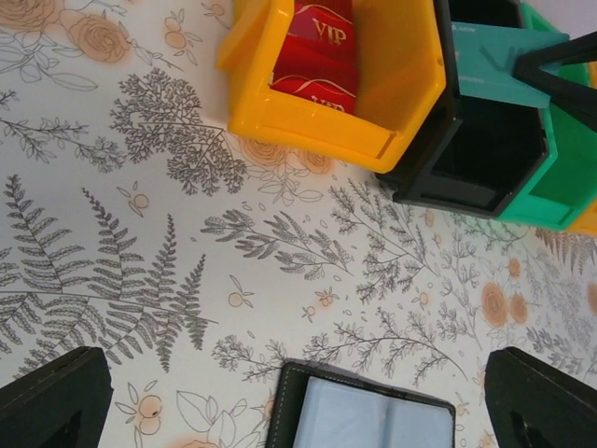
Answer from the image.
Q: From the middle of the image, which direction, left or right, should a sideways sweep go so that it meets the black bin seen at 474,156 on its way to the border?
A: Right
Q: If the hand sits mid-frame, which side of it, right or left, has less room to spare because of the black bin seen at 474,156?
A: Right
